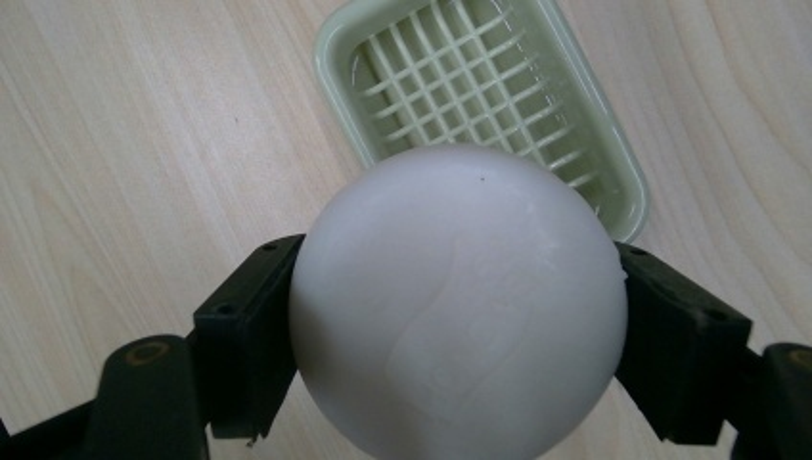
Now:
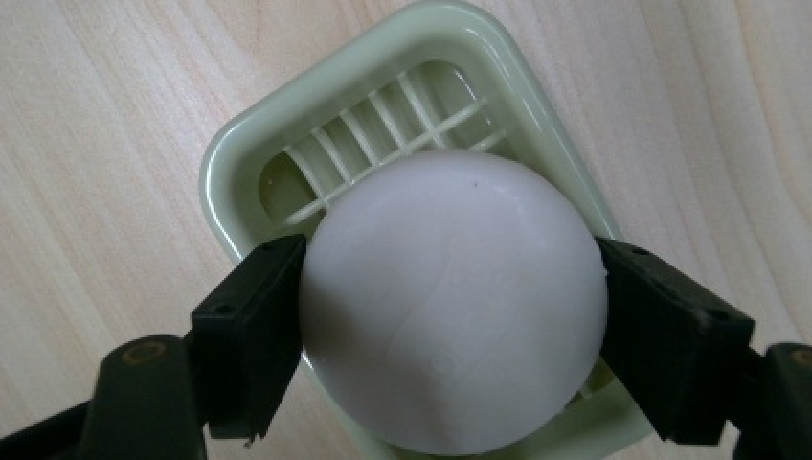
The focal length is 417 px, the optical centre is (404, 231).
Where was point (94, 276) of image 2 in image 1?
[211, 157]
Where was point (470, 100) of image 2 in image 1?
[495, 10]
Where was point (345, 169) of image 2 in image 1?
[409, 56]
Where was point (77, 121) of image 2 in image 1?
[209, 40]
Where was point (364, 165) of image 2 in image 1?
[420, 57]
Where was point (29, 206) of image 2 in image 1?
[169, 103]
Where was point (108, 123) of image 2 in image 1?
[231, 41]
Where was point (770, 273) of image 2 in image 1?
[731, 145]
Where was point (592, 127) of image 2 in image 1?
[586, 35]
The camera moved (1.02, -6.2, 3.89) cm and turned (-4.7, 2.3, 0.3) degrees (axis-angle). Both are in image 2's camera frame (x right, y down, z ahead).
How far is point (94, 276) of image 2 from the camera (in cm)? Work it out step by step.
Same point in image 1: (211, 157)
Lens distortion: small
Without the rotation = (211, 157) rotated by (4.7, -2.3, -0.3) degrees = (186, 120)
Parallax in y = 120 - 276 = -156 px
Pixels from centre = 120 - 231 = -111 px
Depth = (focal length * move down - pixels from centre * move ahead) / parallax = (417 * (-6.2) - (-111) * 3.89) / (-156) = (-2585.4 - (-431.79)) / (-156) = -2153.61 / (-156) = 13.8 cm
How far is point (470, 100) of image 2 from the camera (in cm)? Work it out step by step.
Same point in image 1: (495, 10)
Lens distortion: small
Without the rotation = (495, 10) rotated by (4.7, -2.3, -0.3) degrees = (480, -34)
Parallax in y = -34 - 100 = -134 px
Pixels from centre = -34 - 231 = -265 px
Depth = (focal length * move down - pixels from centre * move ahead) / parallax = (417 * (-6.2) - (-265) * 3.89) / (-134) = (-2585.4 - (-1030.85)) / (-134) = -1554.55 / (-134) = 11.6 cm
